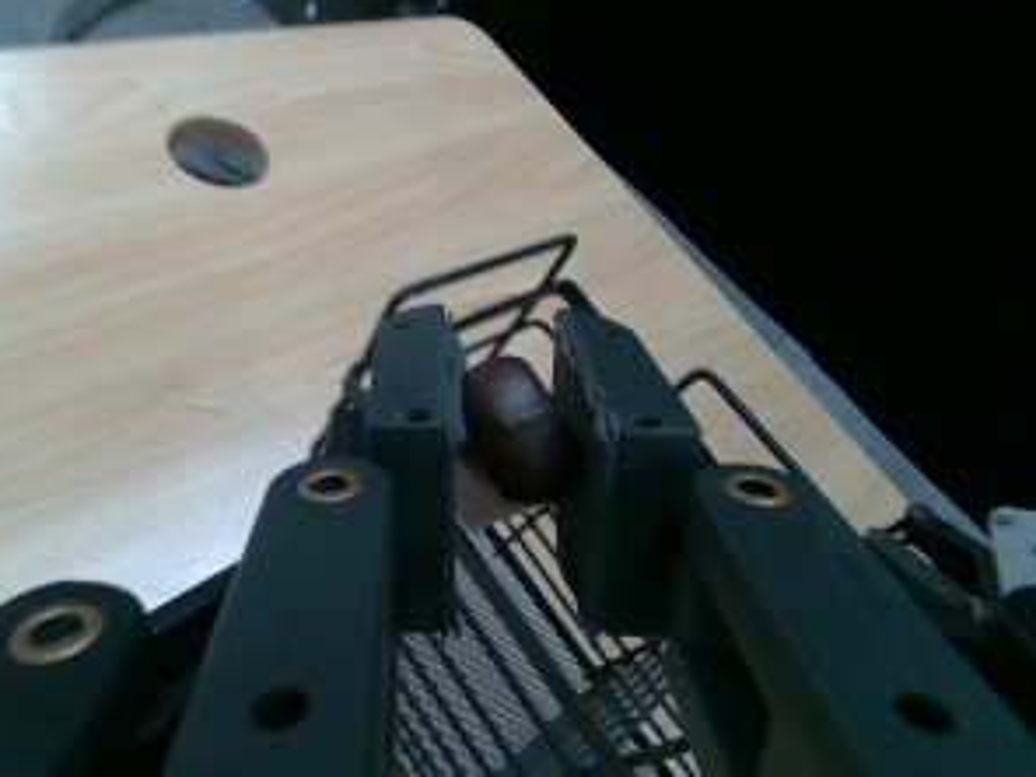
* **the brown wooden handle actual length (cm):** 2.0
* **gripper opening for the brown wooden handle (cm):** 1.2
* **camera range to the brown wooden handle (cm):** 9.9
